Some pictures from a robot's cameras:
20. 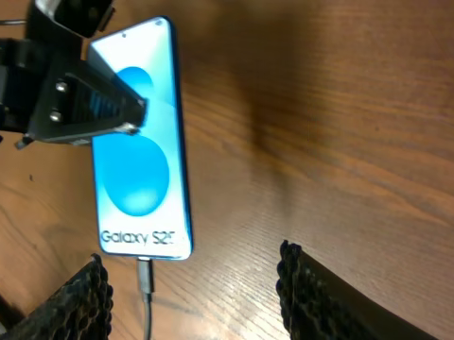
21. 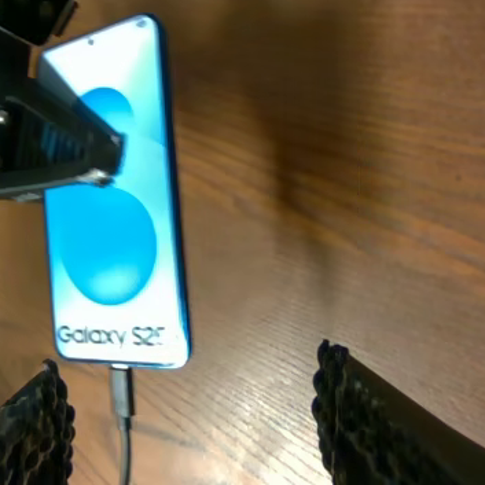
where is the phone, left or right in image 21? left
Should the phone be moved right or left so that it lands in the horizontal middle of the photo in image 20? right
